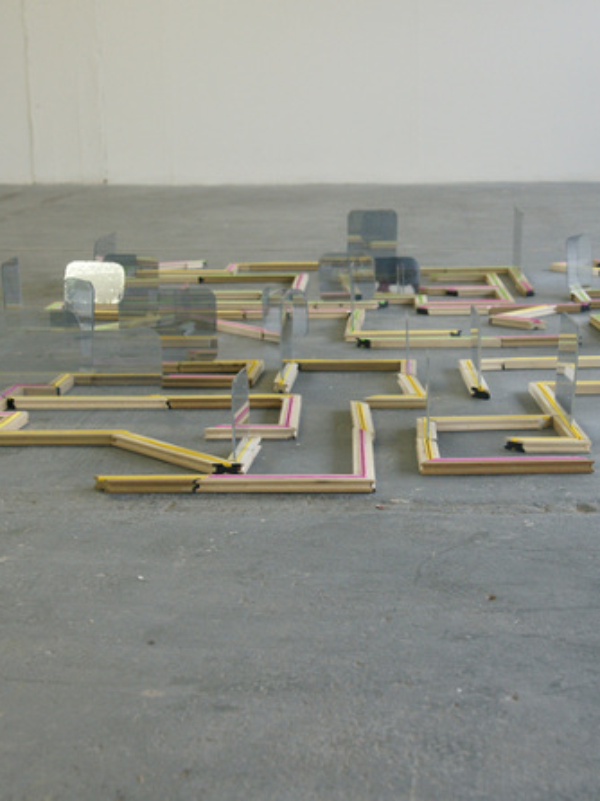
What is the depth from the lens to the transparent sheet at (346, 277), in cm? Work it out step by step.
Edge pixels: (317, 277), (375, 277)
Actual size across the line of sight ≈ 37.2 cm
Size in the image = 375 − 317 = 58 px
Focal length ≈ 1400 px
Depth = focal length × actual size ÷ size in the image = 1400 × 37.2 ÷ 58 = 897.9 cm
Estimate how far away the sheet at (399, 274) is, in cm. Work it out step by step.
Edge pixels: (374, 273), (419, 273)
Actual size across the line of sight ≈ 30.0 cm
Size in the image = 419 − 374 = 45 px
Depth = focal length × actual size ÷ size in the image = 1400 × 30.0 ÷ 45 = 933.3 cm
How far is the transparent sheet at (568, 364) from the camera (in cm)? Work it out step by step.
Edge pixels: (571, 317), (563, 412)
Actual size across the line of sight ≈ 40.7 cm
Size in the image = √((571 − 563)² + (412 − 317)²) = 95 px
Depth = focal length × actual size ÷ size in the image = 1400 × 40.7 ÷ 95 = 599.8 cm
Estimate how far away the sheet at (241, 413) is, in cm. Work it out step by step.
Edge pixels: (236, 373), (236, 448)
Actual size across the line of sight ≈ 28.5 cm
Size in the image = 448 − 373 = 75 px
Depth = focal length × actual size ÷ size in the image = 1400 × 28.5 ÷ 75 = 532.0 cm
